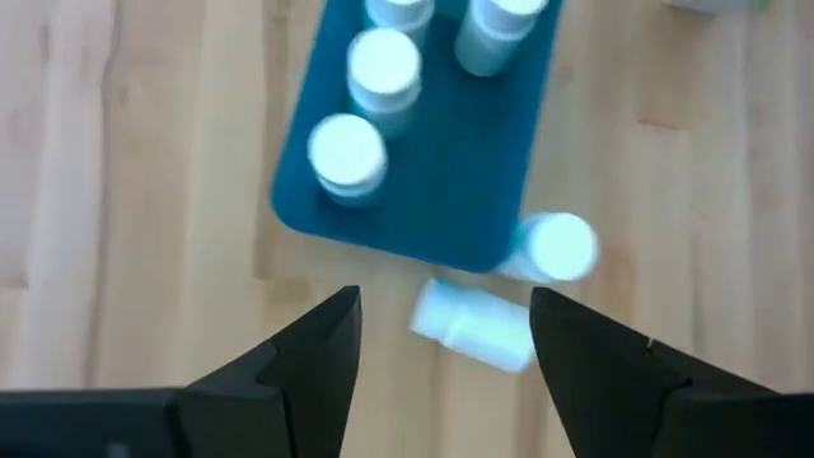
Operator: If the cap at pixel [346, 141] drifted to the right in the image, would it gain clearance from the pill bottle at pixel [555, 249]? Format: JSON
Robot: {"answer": "no"}
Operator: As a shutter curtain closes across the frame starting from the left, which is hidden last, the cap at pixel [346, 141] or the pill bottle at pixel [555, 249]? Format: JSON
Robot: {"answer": "the pill bottle"}
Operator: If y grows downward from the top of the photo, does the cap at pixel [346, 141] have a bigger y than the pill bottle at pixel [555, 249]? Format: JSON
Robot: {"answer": "no"}
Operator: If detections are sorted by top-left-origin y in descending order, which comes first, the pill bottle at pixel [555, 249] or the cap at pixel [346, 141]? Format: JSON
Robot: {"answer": "the pill bottle"}
